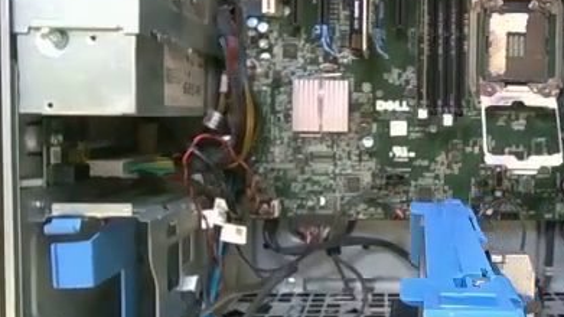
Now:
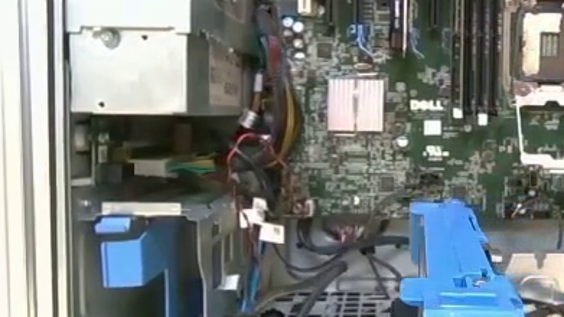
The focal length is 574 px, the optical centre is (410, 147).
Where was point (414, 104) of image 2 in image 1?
[380, 104]
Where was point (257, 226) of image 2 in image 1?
[218, 227]
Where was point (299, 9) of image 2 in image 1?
[263, 9]
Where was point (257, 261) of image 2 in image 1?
[217, 262]
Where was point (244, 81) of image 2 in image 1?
[208, 81]
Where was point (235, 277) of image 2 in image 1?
[194, 278]
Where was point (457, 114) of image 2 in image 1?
[422, 115]
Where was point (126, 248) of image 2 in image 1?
[77, 249]
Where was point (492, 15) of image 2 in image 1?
[458, 15]
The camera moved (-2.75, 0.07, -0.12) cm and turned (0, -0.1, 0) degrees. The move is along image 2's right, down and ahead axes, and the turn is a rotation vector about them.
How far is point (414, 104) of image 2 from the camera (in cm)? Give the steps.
Match in image 1: (380, 104)
Lens distortion: small
With the camera's turn undone = (380, 104) rotated by (0, 0.1, 0) degrees = (381, 104)
Disparity in x = 381 − 414 = -33 px
Pixels from centre = 381 − 410 = -29 px
Depth = (focal length × move right − pixels from centre × move ahead) / disparity = (574 × (-2.75) − (-29) × (-0.12)) / (-33) = (-1578.5 − 3.48) / (-33) = -1581.98 / (-33) = 47.9 cm
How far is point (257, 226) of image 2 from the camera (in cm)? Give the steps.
Match in image 1: (218, 227)
Lens distortion: small
With the camera's turn undone = (218, 227) rotated by (0, 0.1, 0) degrees = (219, 227)
Disparity in x = 219 − 257 = -38 px
Pixels from centre = 219 − 410 = -191 px
Depth = (focal length × move right − pixels from centre × move ahead) / disparity = (574 × (-2.75) − (-191) × (-0.12)) / (-38) = (-1578.5 − 22.92) / (-38) = -1601.42 / (-38) = 42.1 cm
